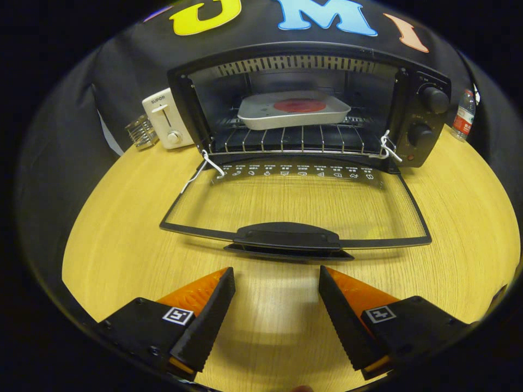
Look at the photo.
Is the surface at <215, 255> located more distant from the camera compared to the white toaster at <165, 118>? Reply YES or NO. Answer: NO
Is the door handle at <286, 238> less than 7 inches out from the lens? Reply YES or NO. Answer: YES
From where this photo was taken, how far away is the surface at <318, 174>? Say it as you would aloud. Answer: eight inches
